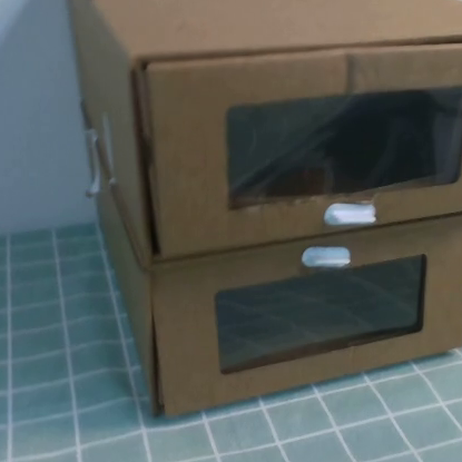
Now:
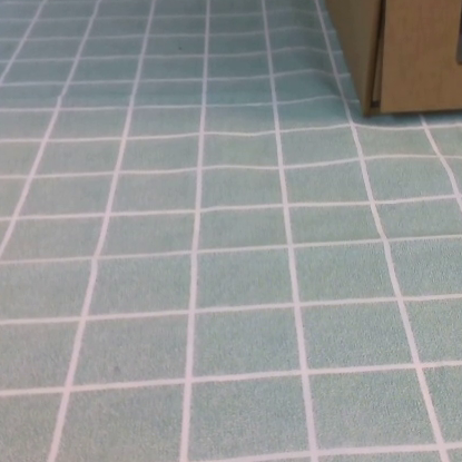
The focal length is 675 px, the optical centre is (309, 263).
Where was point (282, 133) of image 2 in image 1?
[82, 448]
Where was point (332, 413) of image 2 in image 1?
out of view
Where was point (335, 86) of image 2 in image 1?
[128, 383]
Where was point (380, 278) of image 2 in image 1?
out of view
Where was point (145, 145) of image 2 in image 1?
out of view
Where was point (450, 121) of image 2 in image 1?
[224, 412]
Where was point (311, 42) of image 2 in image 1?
[106, 332]
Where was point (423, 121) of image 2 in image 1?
[203, 415]
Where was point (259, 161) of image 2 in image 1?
out of view
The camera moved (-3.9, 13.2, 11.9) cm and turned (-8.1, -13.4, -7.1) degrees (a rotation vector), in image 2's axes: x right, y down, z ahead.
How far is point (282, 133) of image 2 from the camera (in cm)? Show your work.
Same point in image 1: (82, 448)
Lens distortion: small
Without the rotation = (82, 448) rotated by (8.1, 13.4, 7.1) degrees = (237, 324)
Parallax in y = 324 - 133 = 191 px
Pixels from centre = 324 - 263 = 61 px
Depth = (focal length * move down - pixels from centre * move ahead) / parallax = (675 * 13.2 - 61 * 11.9) / 191 = (8910 - 725.9) / 191 = 8184.1 / 191 = 42.8 cm
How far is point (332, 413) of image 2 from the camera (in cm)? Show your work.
Same point in image 1: out of view, so can't triangulate
Depth ≈ 26.6 cm
